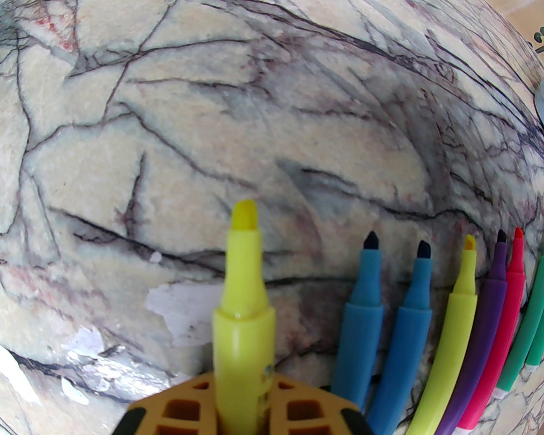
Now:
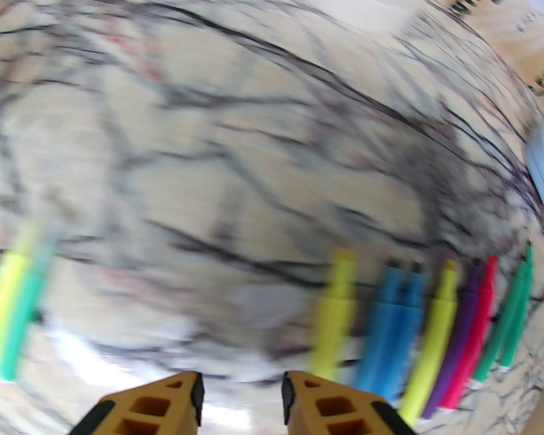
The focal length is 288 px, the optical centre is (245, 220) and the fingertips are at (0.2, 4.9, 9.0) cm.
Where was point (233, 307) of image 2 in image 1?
[149, 316]
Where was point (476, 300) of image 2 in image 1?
[505, 288]
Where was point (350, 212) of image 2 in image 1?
[316, 174]
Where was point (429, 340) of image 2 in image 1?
[445, 348]
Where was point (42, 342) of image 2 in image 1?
out of view
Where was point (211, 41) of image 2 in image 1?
out of view
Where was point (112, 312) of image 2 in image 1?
[28, 321]
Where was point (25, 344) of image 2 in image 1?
out of view
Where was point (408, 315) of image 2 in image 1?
[418, 320]
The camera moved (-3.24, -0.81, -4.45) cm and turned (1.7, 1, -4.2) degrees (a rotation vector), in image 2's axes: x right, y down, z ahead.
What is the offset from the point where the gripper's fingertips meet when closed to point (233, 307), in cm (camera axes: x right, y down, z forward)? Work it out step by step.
Same point in image 1: (149, 316)
Lens distortion: small
Without the rotation = (149, 316) rotated by (-1.7, -1, 4.2) degrees = (135, 319)
Disparity in x = 135 − 233 = -98 px
Pixels from centre = 135 − 245 = -110 px
Depth = (focal length × move right − pixels from centre × move ahead) / disparity = (288 × (-3.24) − (-110) × (-4.45)) / (-98) = (-933.12 − 489.5) / (-98) = -1422.62 / (-98) = 14.5 cm
Right of the camera ≈ -0.6 cm
Down from the camera ≈ 4.6 cm
Offset = (right, down, depth) − fingertips = (-0.6, 4.6, 14.5) − (0.2, 4.9, 9.0) = (-0.8, -0.3, 5.5) cm
Is that point where the fingertips would close? no
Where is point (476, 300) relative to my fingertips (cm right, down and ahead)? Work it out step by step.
Same point in image 1: (505, 288)
Lens distortion: too large to triangulate
Depth by eye ≈ 13.4 cm
Right of the camera ≈ 15.4 cm
Down from the camera ≈ 5.3 cm
Offset = (right, down, depth) − fingertips = (15.4, 5.3, 13.4) − (0.2, 4.9, 9.0) = (15.2, 0.4, 4.4) cm
Is that point where the fingertips would close? no
